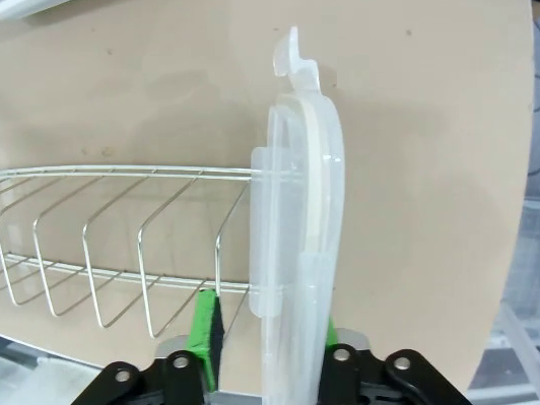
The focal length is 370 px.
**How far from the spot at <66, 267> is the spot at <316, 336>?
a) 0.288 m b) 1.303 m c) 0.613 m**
a

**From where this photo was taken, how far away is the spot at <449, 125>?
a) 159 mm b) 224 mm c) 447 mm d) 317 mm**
b

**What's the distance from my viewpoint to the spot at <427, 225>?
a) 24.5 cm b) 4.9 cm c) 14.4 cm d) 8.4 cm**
a

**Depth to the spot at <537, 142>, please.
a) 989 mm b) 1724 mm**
a

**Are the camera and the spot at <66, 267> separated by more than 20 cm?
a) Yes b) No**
a

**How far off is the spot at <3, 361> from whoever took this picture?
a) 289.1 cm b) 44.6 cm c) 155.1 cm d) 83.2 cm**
c

